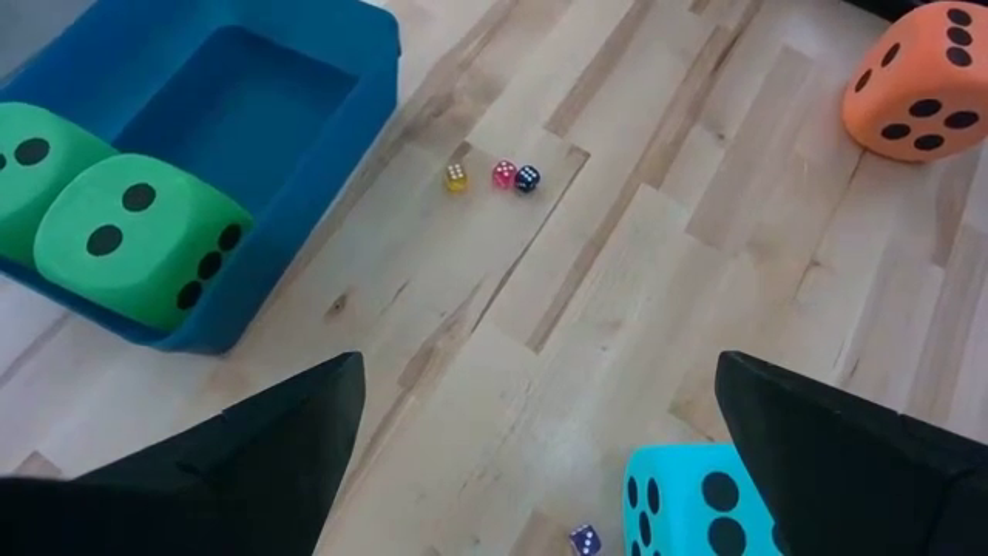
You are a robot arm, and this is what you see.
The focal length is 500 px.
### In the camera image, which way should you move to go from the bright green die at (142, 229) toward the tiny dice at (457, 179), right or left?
right

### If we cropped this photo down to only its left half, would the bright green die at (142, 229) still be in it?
yes

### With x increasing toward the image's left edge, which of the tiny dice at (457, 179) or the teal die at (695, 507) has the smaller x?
the teal die

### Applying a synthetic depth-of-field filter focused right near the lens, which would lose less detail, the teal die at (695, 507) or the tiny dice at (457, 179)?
the teal die

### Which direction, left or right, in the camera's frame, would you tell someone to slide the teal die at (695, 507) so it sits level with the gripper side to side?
left

